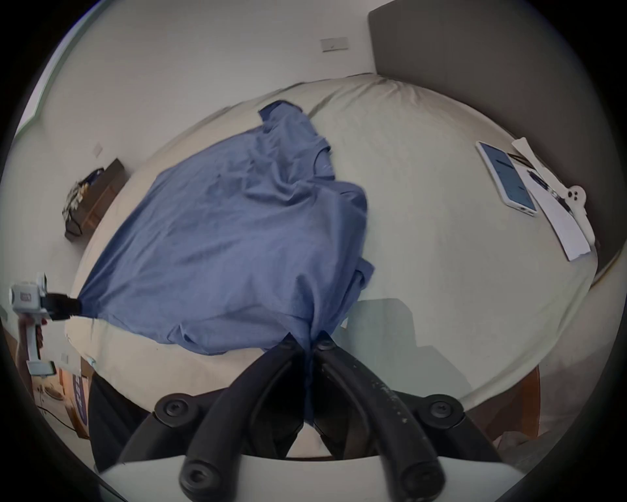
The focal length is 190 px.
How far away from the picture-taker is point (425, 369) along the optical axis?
0.110m

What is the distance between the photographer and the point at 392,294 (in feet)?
0.479

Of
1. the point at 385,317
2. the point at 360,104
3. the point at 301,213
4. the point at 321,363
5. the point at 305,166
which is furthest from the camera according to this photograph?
the point at 360,104

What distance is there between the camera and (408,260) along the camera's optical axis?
155mm

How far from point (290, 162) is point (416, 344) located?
268 millimetres

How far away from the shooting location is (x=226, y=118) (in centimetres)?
71.4

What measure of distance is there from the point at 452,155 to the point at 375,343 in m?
0.302

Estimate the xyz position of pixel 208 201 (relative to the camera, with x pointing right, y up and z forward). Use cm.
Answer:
(-16.9, 8.0, 26.0)

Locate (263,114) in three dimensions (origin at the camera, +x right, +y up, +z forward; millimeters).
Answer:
(-143, 391, 422)

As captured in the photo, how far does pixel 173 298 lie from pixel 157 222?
20.5 centimetres

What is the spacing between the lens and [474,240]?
14.6 centimetres

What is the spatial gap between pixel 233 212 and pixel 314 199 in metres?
0.116

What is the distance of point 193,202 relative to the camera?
269 mm

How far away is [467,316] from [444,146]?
27.7 cm

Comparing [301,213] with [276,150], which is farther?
[276,150]

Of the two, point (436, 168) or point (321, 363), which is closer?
point (321, 363)

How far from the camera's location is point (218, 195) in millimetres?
263

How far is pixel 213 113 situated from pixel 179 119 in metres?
0.293

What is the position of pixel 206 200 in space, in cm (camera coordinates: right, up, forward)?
(-17.3, 8.2, 26.1)

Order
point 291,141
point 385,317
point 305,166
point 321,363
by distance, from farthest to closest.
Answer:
point 291,141 → point 305,166 → point 385,317 → point 321,363

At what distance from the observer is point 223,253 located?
0.663ft

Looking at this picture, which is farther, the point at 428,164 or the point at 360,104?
the point at 360,104

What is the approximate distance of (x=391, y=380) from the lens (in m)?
0.114
